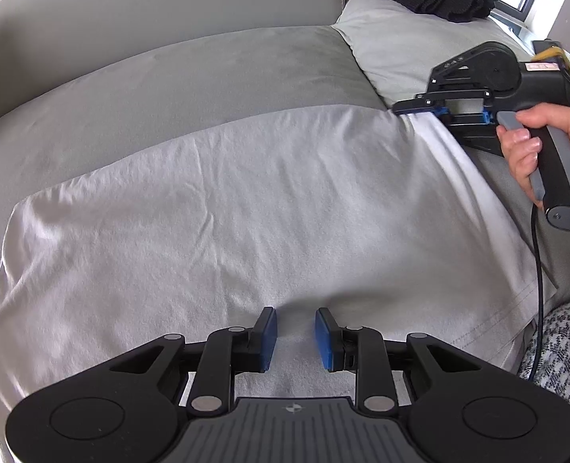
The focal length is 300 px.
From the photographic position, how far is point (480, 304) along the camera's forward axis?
0.551ft

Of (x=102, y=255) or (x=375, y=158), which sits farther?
(x=375, y=158)

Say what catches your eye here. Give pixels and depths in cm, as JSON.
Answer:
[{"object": "cushion", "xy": [404, 43], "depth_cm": 32.2}, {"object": "grey sofa seat", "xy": [198, 74], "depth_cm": 31.6}, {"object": "whole white garment", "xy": [233, 214], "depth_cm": 20.6}]

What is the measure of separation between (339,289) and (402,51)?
1.107 ft

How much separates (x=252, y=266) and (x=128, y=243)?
94 mm

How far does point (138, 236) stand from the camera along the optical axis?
0.639 ft

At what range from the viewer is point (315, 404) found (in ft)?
0.194

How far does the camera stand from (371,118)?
26.4 centimetres

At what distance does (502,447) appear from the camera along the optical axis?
0.034 meters

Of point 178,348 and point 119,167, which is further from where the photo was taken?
point 119,167

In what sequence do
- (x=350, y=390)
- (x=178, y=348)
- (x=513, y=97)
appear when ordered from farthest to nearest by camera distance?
1. (x=513, y=97)
2. (x=350, y=390)
3. (x=178, y=348)

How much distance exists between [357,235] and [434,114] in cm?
16.4

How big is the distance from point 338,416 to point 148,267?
0.544 ft

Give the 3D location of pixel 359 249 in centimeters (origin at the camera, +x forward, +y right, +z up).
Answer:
(19.1, 4.9, -1.2)

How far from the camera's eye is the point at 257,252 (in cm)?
19.0

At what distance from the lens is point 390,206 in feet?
0.681

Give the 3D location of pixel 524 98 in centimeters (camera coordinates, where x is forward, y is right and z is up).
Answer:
(16.8, 19.8, 11.6)

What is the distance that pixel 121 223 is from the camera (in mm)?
200
